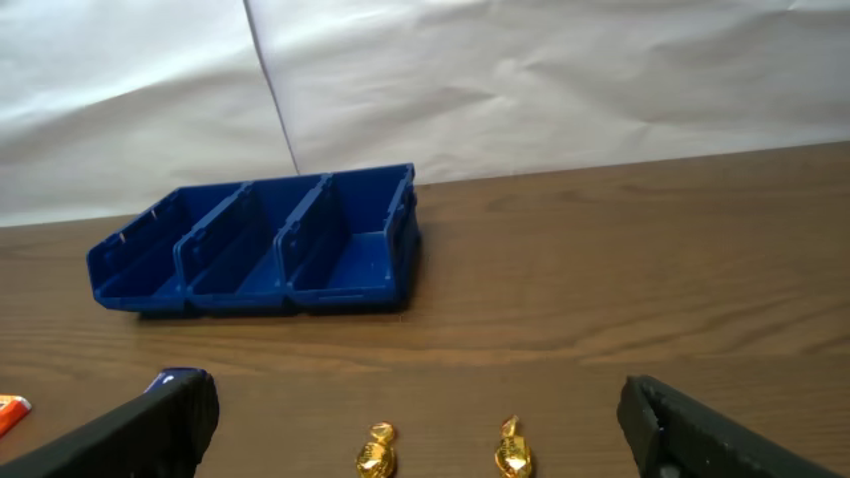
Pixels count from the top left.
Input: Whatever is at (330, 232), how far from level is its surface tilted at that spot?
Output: Around 89 degrees.
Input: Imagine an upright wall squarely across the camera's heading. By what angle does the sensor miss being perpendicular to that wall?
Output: Around 60 degrees.
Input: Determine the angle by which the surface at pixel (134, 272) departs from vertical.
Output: Around 6 degrees.
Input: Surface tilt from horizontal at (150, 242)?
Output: Around 87 degrees.
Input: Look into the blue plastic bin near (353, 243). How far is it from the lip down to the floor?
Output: Around 78 mm.
